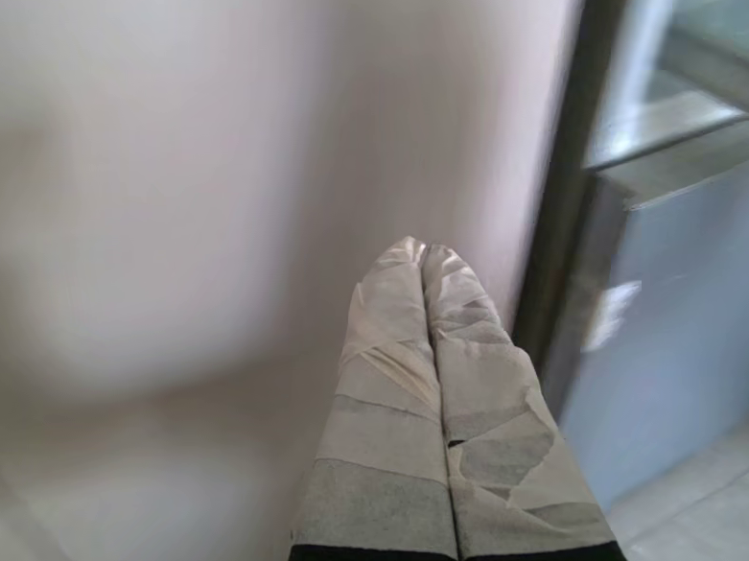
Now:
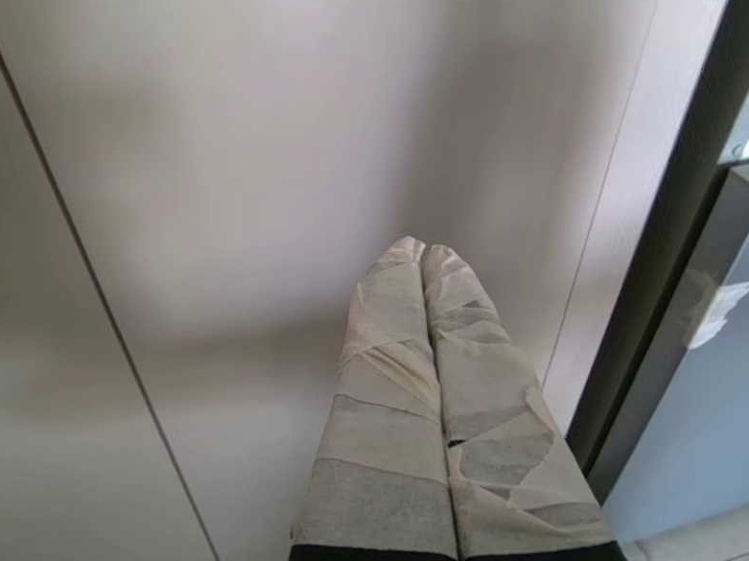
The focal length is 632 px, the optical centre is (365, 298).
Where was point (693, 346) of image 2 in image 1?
[592, 348]
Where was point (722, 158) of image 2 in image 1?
[585, 164]
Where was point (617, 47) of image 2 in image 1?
[467, 70]
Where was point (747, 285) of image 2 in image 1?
[634, 284]
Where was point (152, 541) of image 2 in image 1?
out of view
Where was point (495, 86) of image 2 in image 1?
[346, 126]
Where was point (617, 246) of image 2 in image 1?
[500, 264]
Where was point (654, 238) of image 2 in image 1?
[535, 248]
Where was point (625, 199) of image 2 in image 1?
[501, 217]
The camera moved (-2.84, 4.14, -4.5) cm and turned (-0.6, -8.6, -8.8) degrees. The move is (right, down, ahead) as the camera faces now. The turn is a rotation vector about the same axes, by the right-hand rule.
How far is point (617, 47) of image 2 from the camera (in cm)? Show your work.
Match in image 1: (467, 70)
Lens distortion: small
With the camera's turn undone = (467, 70) rotated by (0.6, 8.6, 8.8) degrees = (604, 80)
Parallax in y = 80 - 47 = 33 px
Pixels from centre = 80 - 298 = -218 px
Depth = (focal length * move down - pixels from centre * move ahead) / parallax = (632 * 4.14 - (-218) * (-4.5)) / 33 = (2616.48 - 981) / 33 = 1635.48 / 33 = 49.6 cm
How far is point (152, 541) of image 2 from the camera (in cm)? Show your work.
Match in image 1: out of view, so can't triangulate
Depth by eye: about 80.5 cm
